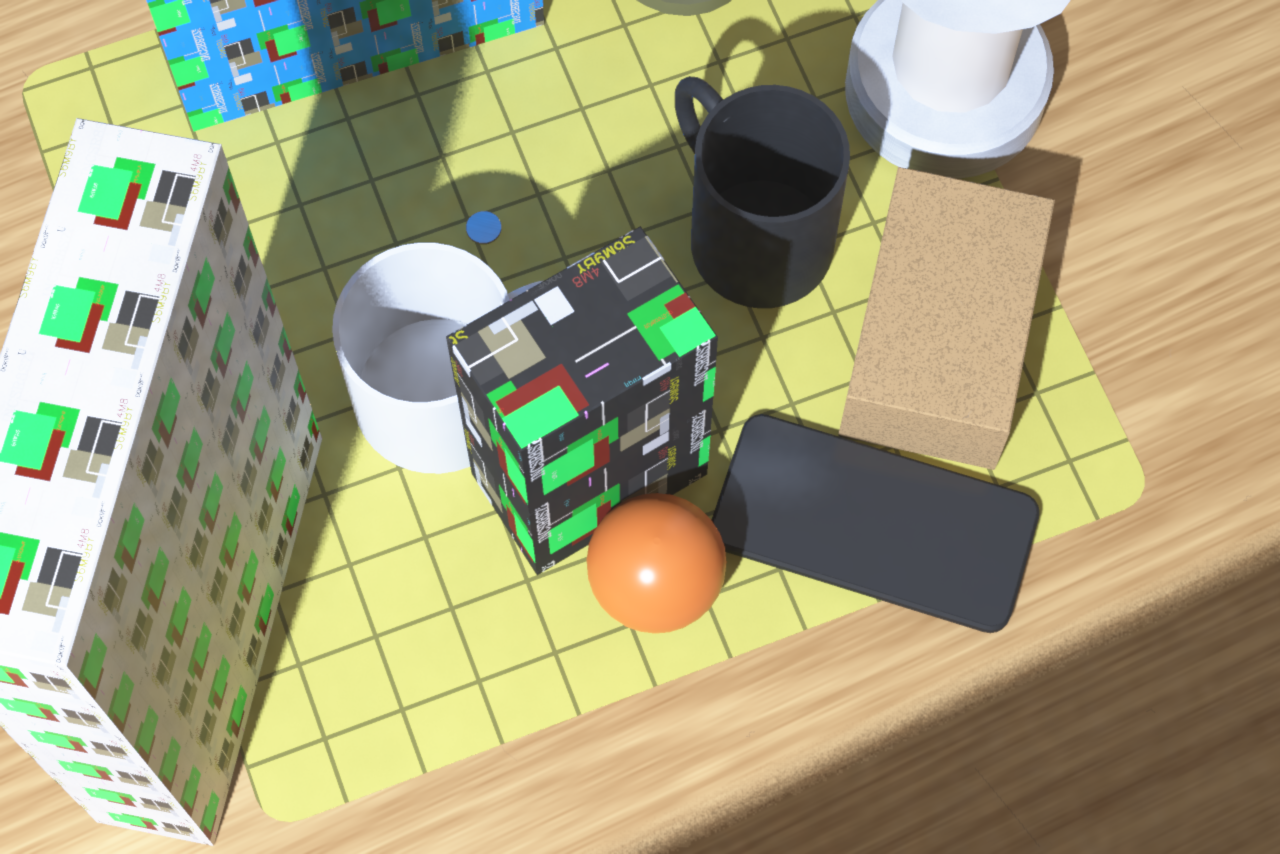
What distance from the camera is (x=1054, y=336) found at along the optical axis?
122.5cm

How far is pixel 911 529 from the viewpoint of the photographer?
46.40 inches

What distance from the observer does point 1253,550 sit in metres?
1.18

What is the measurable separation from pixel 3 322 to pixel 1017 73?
0.54 metres

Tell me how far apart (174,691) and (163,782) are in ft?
0.14

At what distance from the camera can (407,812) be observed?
1136 millimetres

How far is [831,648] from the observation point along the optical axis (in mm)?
1166

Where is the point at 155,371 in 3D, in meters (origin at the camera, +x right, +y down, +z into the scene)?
(-0.178, -0.020, 0.881)

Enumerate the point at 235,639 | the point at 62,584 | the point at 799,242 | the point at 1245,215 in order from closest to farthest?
the point at 62,584, the point at 235,639, the point at 799,242, the point at 1245,215

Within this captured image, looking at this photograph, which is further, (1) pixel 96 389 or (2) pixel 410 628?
(2) pixel 410 628

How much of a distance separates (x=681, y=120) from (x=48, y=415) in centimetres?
45.0

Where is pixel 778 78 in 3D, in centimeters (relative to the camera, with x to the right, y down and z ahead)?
(7.4, -18.6, 127.9)

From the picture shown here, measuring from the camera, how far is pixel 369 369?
121.4 centimetres

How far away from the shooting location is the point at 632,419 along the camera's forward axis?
106.3 cm

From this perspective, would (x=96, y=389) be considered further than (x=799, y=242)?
No

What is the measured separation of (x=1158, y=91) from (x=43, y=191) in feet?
1.94

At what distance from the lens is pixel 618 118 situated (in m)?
1.27
